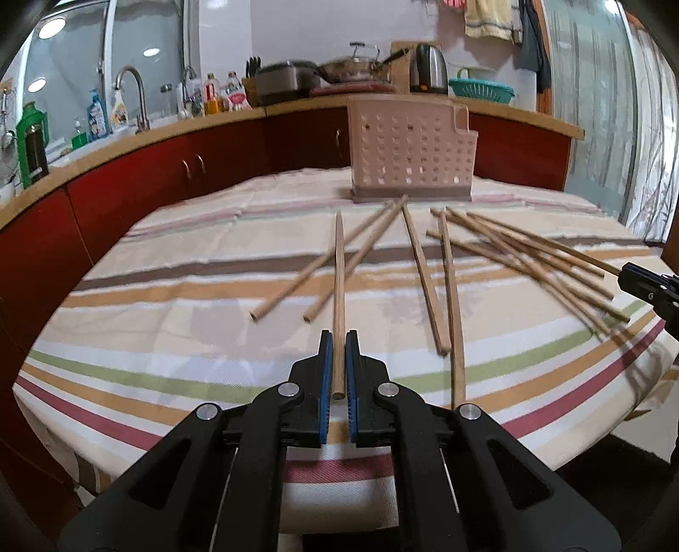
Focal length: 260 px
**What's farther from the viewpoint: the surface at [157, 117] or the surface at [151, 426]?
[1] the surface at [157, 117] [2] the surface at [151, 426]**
[1] the surface at [157, 117]

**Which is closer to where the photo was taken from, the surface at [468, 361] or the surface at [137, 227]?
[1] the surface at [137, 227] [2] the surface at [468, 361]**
[2] the surface at [468, 361]

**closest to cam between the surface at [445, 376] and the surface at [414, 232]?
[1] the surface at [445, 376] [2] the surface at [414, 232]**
[1] the surface at [445, 376]

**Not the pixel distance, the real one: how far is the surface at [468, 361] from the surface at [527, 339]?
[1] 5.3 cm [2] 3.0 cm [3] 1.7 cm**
[1] 5.3 cm

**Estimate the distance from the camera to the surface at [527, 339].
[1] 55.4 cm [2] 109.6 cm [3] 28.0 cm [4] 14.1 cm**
[4] 14.1 cm

